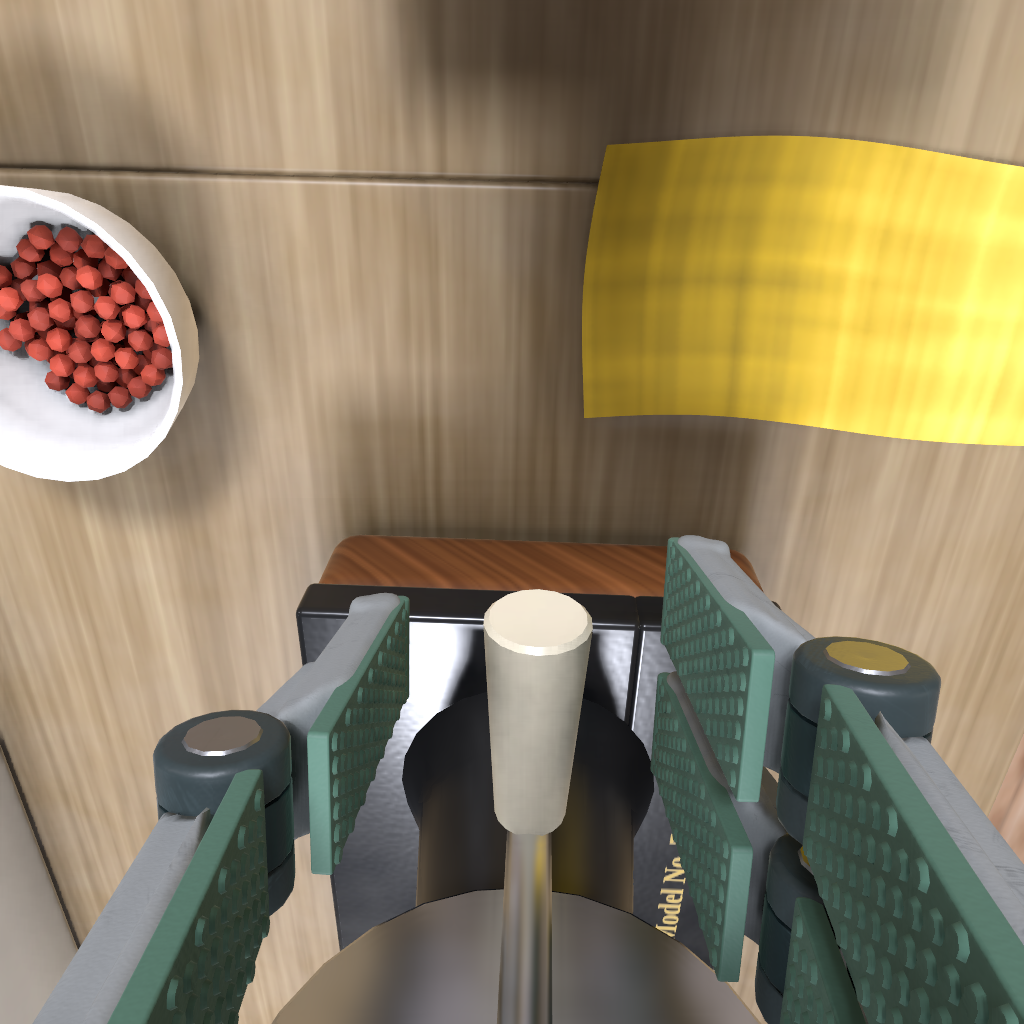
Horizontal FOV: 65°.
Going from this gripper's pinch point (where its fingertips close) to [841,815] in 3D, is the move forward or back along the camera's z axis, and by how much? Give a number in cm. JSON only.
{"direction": "back", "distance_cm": 7.3}

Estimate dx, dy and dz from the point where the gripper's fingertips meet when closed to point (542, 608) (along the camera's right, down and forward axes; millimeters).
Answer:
(2, -18, 5)

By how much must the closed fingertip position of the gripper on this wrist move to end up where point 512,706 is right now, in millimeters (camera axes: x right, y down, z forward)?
(-4, 3, 2)

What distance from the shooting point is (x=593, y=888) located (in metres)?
0.243

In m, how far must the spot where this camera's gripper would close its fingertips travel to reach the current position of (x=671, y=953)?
0.070

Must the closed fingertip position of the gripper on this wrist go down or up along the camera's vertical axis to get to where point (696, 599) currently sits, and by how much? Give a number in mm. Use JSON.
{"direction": "up", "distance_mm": 22}

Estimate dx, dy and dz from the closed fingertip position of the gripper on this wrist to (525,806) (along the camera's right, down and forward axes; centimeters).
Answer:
(-0.1, 3.1, 1.7)

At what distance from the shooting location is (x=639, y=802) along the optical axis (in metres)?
0.298

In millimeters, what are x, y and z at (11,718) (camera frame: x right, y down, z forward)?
(-254, 105, 404)

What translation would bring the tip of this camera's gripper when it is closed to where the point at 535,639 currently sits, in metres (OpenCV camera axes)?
(0.000, -0.012, -0.005)

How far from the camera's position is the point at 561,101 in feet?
0.867

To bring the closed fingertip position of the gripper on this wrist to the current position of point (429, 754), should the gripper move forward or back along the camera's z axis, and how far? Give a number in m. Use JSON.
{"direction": "forward", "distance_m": 0.124}

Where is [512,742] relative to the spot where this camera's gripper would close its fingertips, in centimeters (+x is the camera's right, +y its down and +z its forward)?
(-0.4, 1.3, 0.7)

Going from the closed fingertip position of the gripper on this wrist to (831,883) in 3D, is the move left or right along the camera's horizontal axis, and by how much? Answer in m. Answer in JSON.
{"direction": "right", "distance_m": 0.036}

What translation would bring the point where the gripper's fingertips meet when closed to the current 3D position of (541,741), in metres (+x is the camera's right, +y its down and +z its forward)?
(0.002, 0.012, 0.005)

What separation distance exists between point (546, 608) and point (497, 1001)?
85 millimetres

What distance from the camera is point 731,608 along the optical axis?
13.9 centimetres

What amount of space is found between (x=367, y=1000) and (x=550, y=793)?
0.058m

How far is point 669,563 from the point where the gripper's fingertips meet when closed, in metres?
0.044
